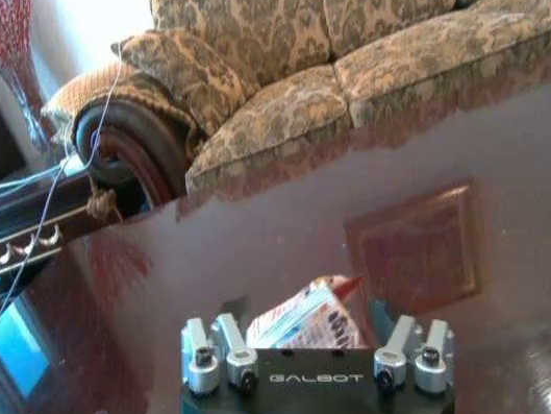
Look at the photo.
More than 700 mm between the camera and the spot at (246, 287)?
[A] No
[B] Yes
A
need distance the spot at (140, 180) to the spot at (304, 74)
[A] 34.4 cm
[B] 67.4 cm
B
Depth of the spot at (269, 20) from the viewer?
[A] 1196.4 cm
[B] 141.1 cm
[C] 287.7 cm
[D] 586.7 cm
B
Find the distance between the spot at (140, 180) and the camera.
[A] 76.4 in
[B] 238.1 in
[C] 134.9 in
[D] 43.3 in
D
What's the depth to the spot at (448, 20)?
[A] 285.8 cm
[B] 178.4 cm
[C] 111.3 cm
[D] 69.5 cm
C
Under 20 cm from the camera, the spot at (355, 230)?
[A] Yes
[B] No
B
